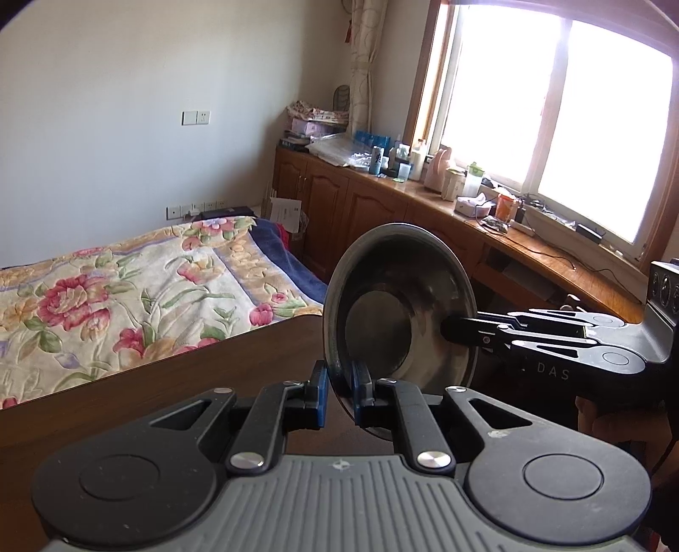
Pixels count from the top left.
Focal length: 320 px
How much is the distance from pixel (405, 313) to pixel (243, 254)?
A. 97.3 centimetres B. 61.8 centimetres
A
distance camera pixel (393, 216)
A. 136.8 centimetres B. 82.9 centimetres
A
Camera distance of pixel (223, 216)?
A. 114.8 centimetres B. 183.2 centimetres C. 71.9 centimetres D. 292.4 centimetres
B
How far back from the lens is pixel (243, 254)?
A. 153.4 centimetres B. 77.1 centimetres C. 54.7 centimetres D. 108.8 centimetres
D
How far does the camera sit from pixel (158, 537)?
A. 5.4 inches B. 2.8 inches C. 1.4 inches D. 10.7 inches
C
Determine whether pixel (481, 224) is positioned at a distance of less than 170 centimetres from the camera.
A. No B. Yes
B
